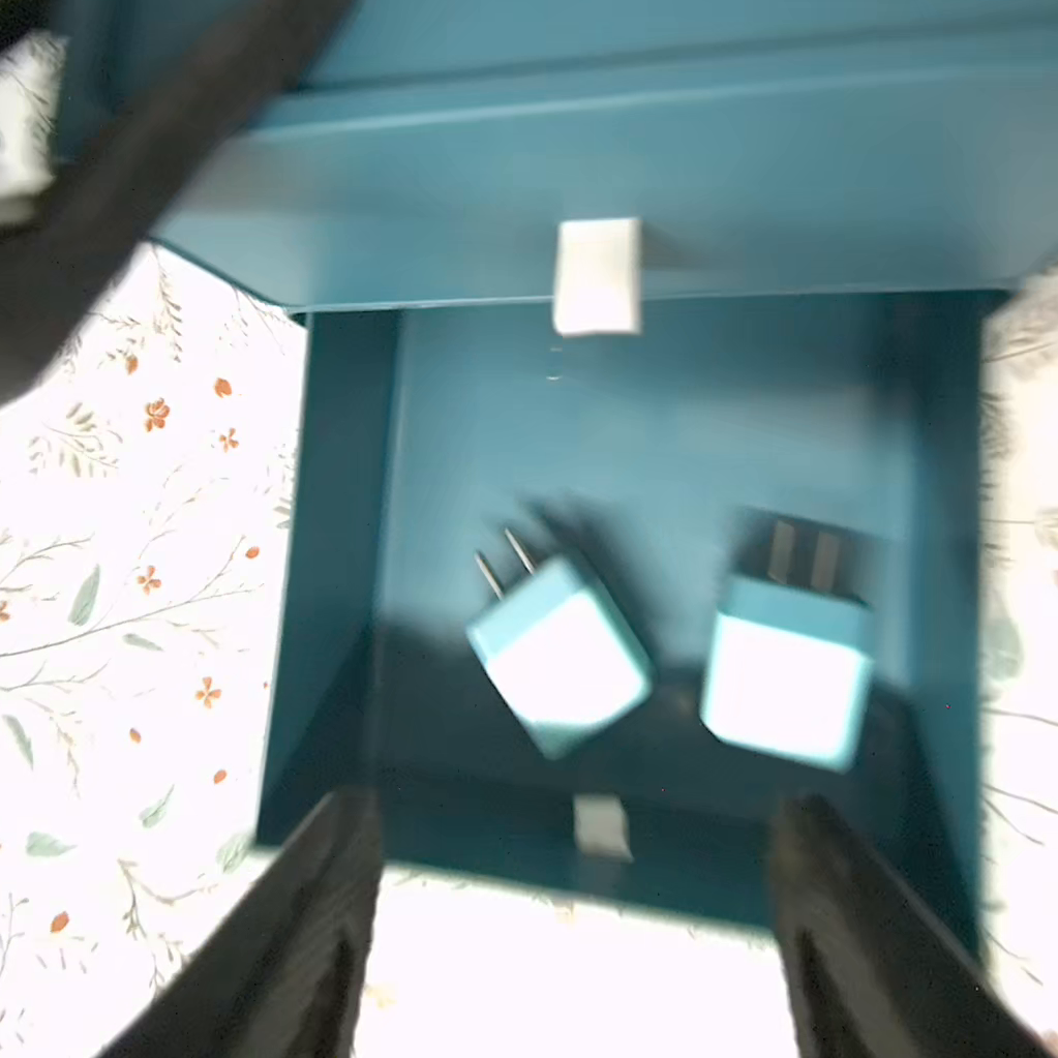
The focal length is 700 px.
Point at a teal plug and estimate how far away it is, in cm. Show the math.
Location: (561, 653)
Edges: (487, 674), (605, 593)
Size in the image = √((605 − 487)² + (674 − 593)²) = 143 px
True size ≈ 4.2 cm
Distance from the camera = focal length × true size / size in the image = 700 × 4.2 / 143 = 20.6 cm
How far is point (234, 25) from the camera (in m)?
0.093
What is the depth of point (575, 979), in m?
0.288
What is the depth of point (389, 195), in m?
0.120
